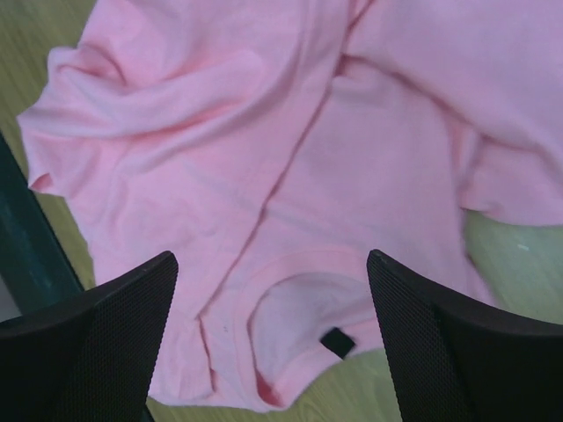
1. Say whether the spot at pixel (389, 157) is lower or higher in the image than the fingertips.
higher
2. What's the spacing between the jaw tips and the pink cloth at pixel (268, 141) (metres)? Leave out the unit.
0.107
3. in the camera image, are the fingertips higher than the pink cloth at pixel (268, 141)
no
